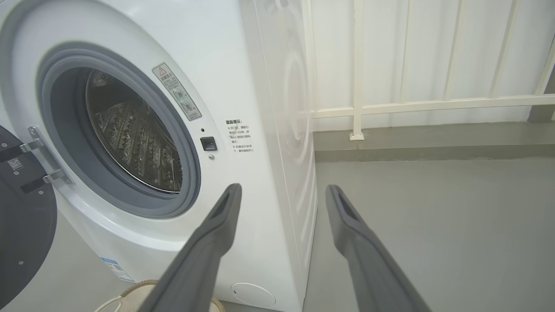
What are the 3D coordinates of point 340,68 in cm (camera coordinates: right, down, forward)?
(31.7, -53.6, 107.0)

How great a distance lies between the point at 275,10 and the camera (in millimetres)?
307

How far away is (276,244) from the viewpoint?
384 millimetres

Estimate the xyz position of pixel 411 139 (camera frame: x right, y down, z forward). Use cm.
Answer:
(68.4, -17.7, 107.1)

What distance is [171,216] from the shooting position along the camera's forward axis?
17.96 inches

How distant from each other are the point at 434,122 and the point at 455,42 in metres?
0.395

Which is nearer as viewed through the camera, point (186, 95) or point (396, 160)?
point (186, 95)

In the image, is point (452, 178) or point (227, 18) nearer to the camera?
point (227, 18)

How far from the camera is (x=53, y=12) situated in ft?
0.885

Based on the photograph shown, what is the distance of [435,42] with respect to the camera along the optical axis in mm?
907

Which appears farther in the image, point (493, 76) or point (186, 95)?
point (493, 76)

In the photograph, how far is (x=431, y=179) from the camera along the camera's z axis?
2.940 feet

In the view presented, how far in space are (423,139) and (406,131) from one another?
0.133 m

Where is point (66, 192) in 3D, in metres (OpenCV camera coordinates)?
(-0.506, 0.044, 0.486)

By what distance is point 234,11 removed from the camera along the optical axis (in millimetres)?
212

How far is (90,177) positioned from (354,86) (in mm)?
1107

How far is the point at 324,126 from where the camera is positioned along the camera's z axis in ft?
4.230

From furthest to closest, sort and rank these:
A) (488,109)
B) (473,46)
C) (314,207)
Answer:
(488,109)
(473,46)
(314,207)

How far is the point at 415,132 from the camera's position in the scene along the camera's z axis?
1.129 meters

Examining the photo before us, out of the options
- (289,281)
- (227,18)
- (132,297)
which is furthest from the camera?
(132,297)

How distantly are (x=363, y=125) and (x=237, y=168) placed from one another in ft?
3.645

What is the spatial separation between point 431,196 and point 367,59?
0.698 m

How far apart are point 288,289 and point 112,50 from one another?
1.713 feet
